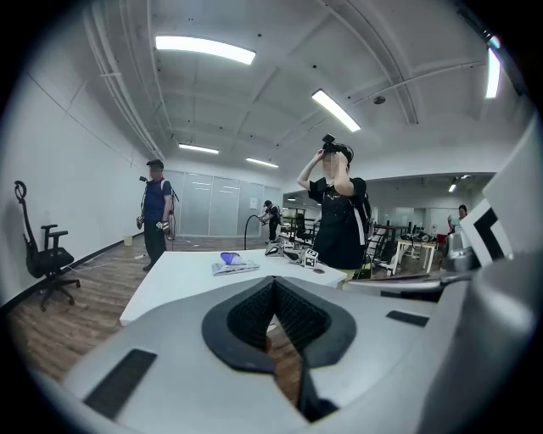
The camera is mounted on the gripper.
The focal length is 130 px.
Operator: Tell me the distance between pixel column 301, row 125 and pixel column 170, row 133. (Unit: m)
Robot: about 4.22 metres
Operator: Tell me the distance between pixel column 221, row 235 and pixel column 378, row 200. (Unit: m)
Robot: about 5.31 metres
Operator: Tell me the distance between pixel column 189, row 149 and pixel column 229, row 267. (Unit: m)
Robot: about 5.31 metres
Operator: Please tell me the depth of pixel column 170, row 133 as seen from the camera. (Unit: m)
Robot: about 3.14 metres
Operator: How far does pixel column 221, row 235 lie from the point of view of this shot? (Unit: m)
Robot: about 4.69 metres
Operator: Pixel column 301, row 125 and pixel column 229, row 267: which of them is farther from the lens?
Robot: pixel column 301, row 125
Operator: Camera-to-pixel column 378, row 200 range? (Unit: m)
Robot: about 2.94 metres
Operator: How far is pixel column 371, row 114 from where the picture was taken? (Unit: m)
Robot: about 1.97 metres
